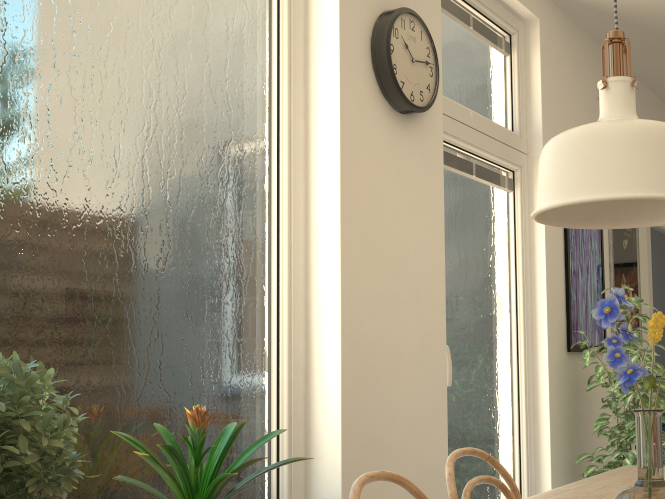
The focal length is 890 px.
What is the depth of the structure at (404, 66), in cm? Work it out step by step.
Endpoints: (394, 9), (417, 112)
True span ≈ 37.9 cm
Apparent span = √((417 - 394)² + (112 - 9)²) = 106 px
Distance from the camera = focal length · true span / apparent span = 890 · 37.9 / 106 = 318.2 cm
